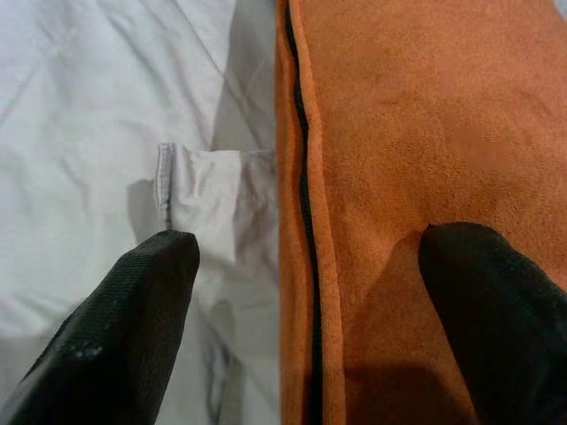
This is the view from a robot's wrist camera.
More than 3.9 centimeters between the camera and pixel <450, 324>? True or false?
true
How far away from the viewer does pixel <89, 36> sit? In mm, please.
190 millimeters
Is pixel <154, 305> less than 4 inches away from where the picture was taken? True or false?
true
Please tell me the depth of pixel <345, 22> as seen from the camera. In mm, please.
144 millimeters
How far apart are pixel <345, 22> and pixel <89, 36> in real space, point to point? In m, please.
0.138 meters
